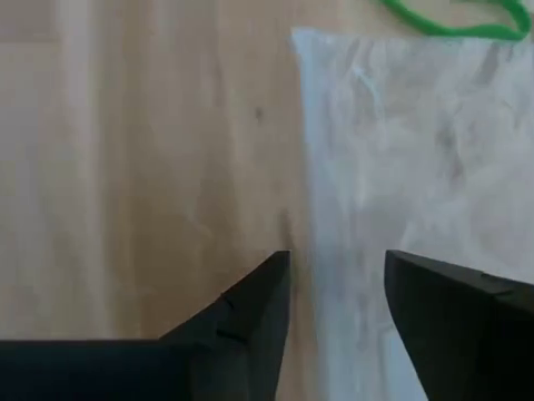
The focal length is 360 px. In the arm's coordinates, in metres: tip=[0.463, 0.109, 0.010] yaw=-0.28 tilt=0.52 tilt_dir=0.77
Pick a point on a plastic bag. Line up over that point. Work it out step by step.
Plastic bag: pixel (472, 172)
Going straight down, the gripper lands at: (323, 261)
Gap right in the picture ≈ 0.061 m
Gap up in the picture ≈ 0.033 m
Picture right, in the arm's axes = (cos(yaw), sin(yaw)) = (cos(-0.28), sin(-0.28)) = (0.961, -0.276)
Picture up, in the arm's axes = (-sin(yaw), cos(yaw)) = (0.276, 0.961)
Move = gap right × picture right + gap up × picture up = 0.061 × (0.961, -0.276) + 0.033 × (0.276, 0.961) = (0.068, 0.015) m
New position = tip + move = (0.463, 0.109) + (0.068, 0.015) = (0.531, 0.124) m
Distance to move = √(0.068² + 0.015²) = 0.070 m
Lined up before the move (within 0.02 m)? 0.070 ≥ 0.02, so no
